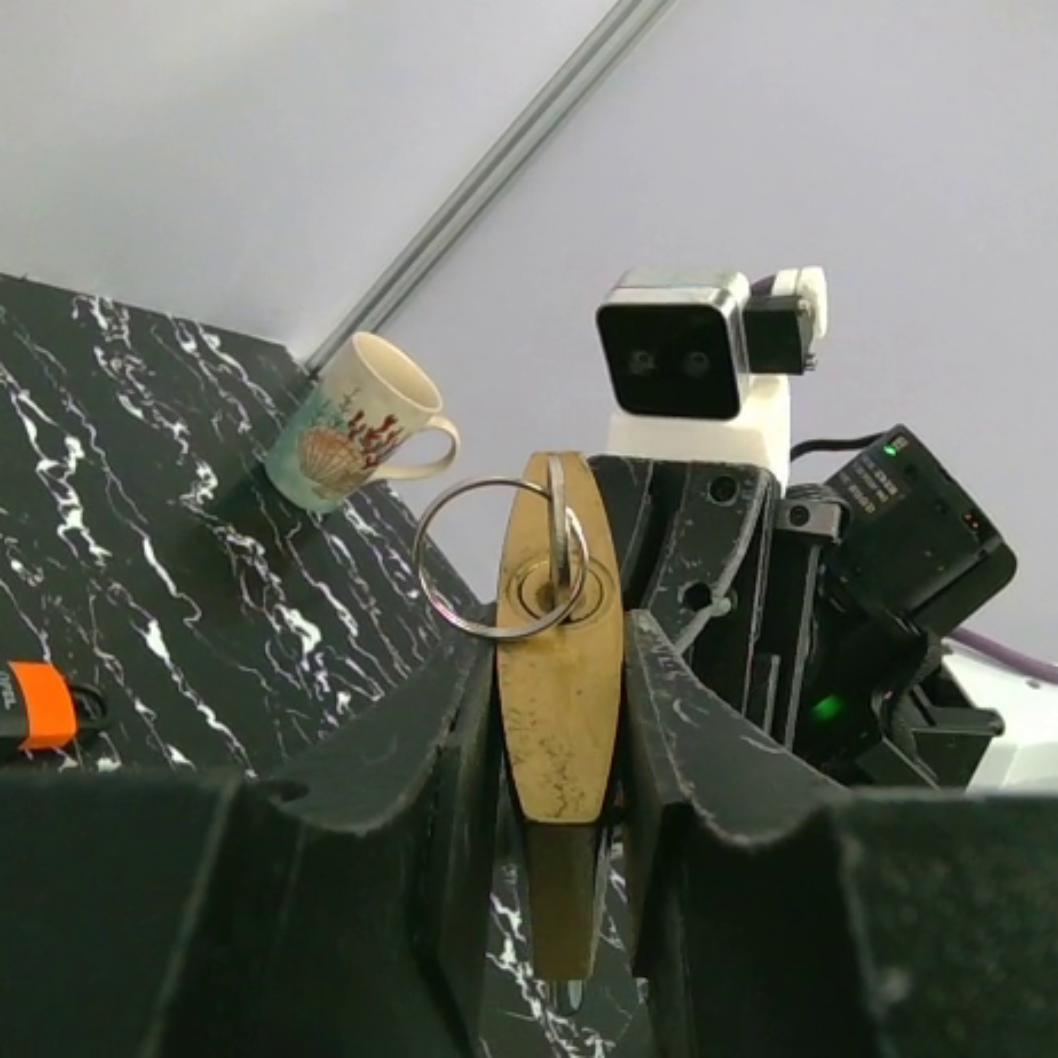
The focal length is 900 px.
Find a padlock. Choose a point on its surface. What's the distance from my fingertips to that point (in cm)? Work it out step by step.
Where the fingertips would meet: pixel (557, 633), depth ≈ 14.9 cm
Padlock: pixel (12, 708), depth ≈ 39.8 cm
Ahead = object depth - fingertip depth = 39.8 - 14.9 = 24.9 cm
Right of the fingertips ≈ -24.8 cm
Down from the fingertips ≈ 6.7 cm
Total distance = sqrt(ahead^2 + right^2 + down^2) = sqrt(24.9^2 + (-24.8)^2 + 6.7^2) = 35.8 cm
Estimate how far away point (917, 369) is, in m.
0.792
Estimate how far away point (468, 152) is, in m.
0.913
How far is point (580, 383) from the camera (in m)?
0.912
